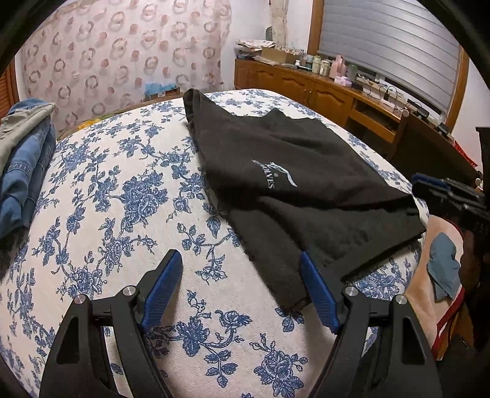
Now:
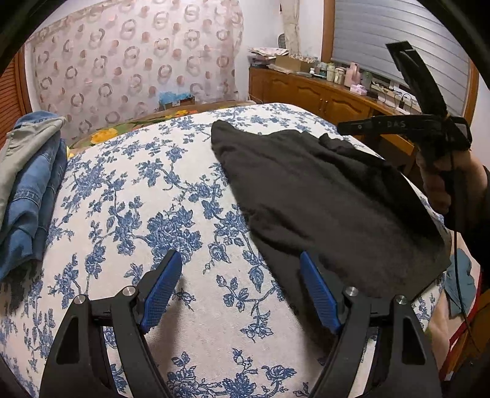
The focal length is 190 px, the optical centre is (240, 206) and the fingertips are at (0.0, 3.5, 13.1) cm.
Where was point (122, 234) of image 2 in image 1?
[100, 195]
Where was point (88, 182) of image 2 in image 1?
[74, 159]
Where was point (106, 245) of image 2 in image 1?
[86, 206]
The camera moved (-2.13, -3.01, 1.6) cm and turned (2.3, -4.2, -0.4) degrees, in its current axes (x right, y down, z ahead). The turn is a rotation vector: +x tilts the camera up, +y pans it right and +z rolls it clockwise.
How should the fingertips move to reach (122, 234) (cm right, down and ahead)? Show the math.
Match in image 1: (100, 195)
Lens distortion: too large to triangulate
Depth ≈ 14.6 cm
Right of the camera ≈ -10.6 cm
Down from the camera ≈ 2.4 cm
Offset = (right, down, depth) - fingertips = (-10.6, 2.4, 14.6) - (0.0, 3.5, 13.1) = (-10.6, -1.1, 1.5) cm
Between the fingers? no
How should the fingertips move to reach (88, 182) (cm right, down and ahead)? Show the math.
Match in image 1: (74, 159)
Lens distortion: too large to triangulate
Depth ≈ 19.6 cm
Right of the camera ≈ -20.6 cm
Down from the camera ≈ -3.3 cm
Offset = (right, down, depth) - fingertips = (-20.6, -3.3, 19.6) - (0.0, 3.5, 13.1) = (-20.6, -6.8, 6.5) cm
Between the fingers? no
